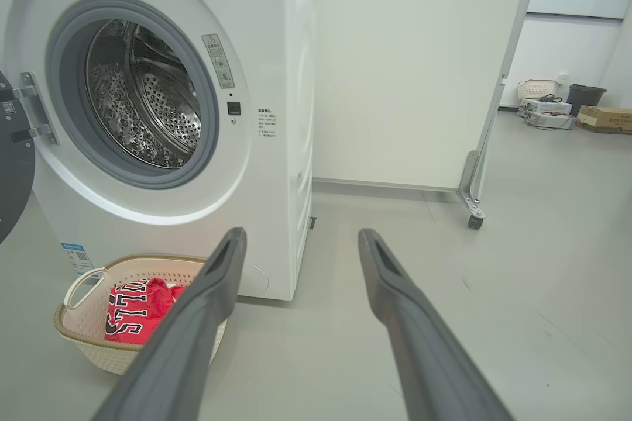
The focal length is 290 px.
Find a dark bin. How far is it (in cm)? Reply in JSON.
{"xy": [586, 97], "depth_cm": 238.1}
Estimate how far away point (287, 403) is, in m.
0.53
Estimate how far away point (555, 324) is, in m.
0.66
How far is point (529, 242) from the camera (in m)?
0.95
